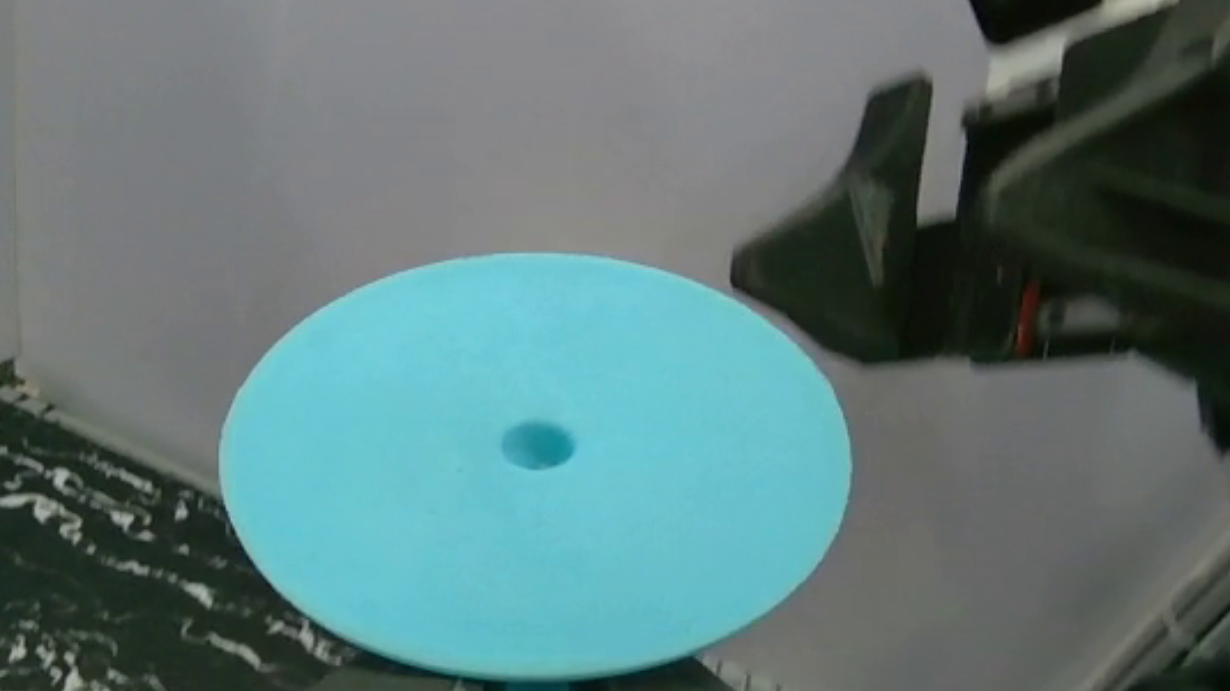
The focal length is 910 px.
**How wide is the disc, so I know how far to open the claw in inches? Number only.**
3

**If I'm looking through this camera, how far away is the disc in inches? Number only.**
4

